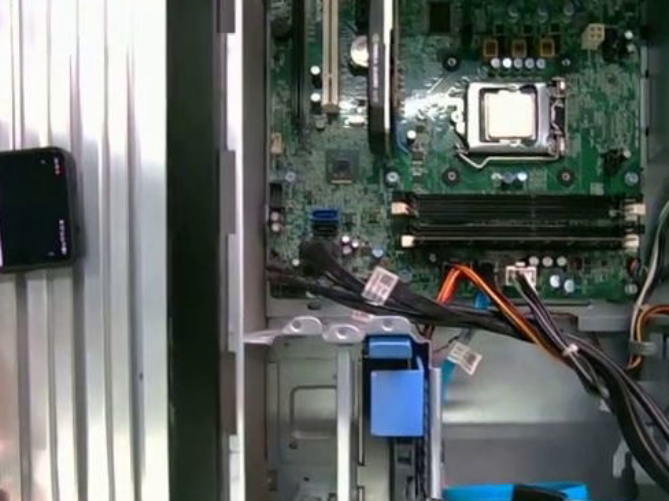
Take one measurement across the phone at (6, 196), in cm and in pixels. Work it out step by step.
Actual span ≈ 7.8 cm
Edges: (4, 153), (12, 269)
Apparent span = √((12 − 4)² + (269 − 153)²) = 116 px
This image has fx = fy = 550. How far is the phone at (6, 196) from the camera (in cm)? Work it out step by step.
Depth = focal length × actual span ÷ apparent span = 550 × 7.8 ÷ 116 = 37.0 cm
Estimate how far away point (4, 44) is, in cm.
37.0
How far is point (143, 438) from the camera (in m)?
0.38
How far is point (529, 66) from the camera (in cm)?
34.8
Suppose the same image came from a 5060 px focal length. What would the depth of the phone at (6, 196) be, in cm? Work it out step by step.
Depth = focal length × actual span ÷ apparent span = 5060 × 7.8 ÷ 116 = 340.2 cm
